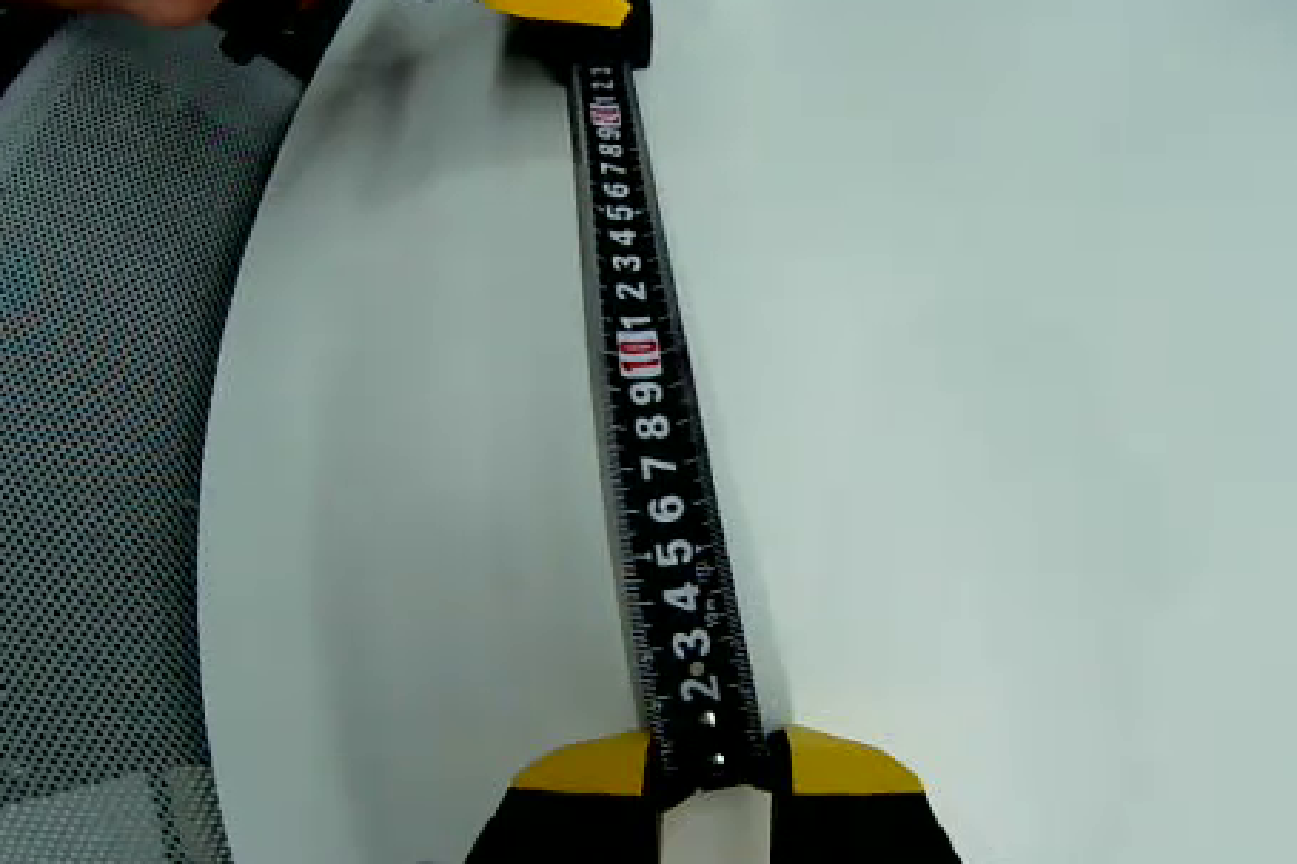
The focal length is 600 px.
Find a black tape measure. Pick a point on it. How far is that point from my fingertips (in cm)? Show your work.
Where the fingertips would meet: pixel (736, 706), depth ≈ 12.5 cm
Black tape measure: pixel (671, 560), depth ≈ 11.7 cm
Ahead = object depth - fingertip depth = 11.7 - 12.5 = -0.8 cm
Right of the fingertips ≈ -1.3 cm
Down from the fingertips ≈ -3.6 cm
Total distance = sqrt(ahead^2 + right^2 + down^2) = sqrt((-0.8)^2 + (-1.3)^2 + (-3.6)^2) = 3.9 cm
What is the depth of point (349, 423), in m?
0.16
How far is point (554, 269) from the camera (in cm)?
17.2
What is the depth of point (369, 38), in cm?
24.5
